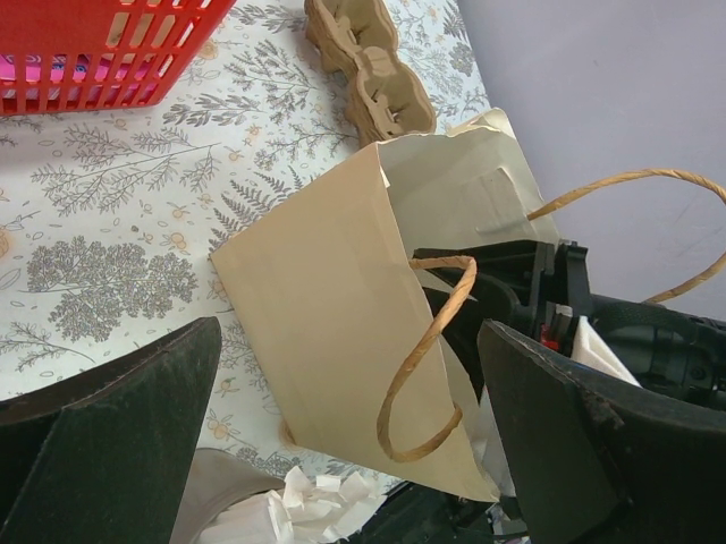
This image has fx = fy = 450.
The estimated depth of the spot at (351, 75) from the camera is 516 mm.
In terms of distance to the camera, between the spot at (496, 67) and the spot at (376, 137) the larger belongs to the spot at (496, 67).
The straight-line distance between the spot at (376, 137) and the spot at (250, 270) is 229 mm.
Measured from the camera, the spot at (248, 339) is 436 mm away.
